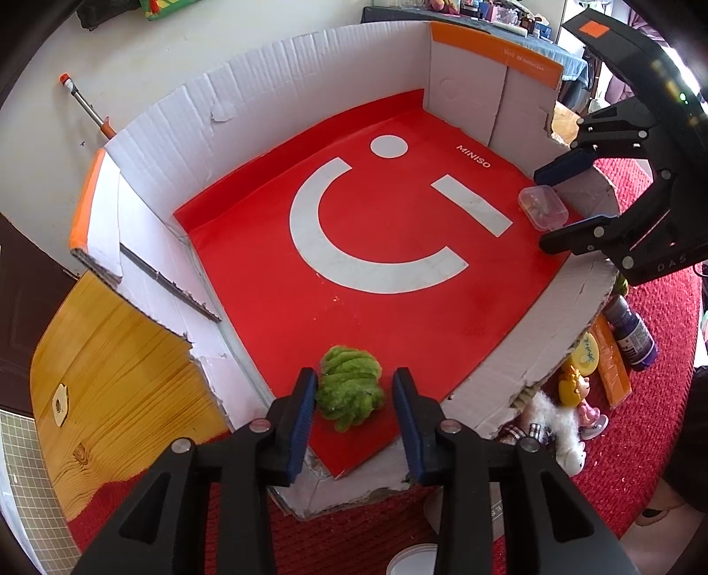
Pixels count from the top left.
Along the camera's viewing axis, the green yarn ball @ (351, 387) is 11.4 centimetres out.
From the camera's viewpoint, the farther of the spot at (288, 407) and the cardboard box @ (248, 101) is the cardboard box @ (248, 101).
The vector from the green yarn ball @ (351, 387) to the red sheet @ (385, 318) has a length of 4.9 centimetres.
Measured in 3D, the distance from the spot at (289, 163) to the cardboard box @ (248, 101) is 6.6 centimetres.
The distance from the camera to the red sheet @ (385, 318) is 14.9 centimetres.
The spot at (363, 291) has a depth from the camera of 15.5 centimetres.
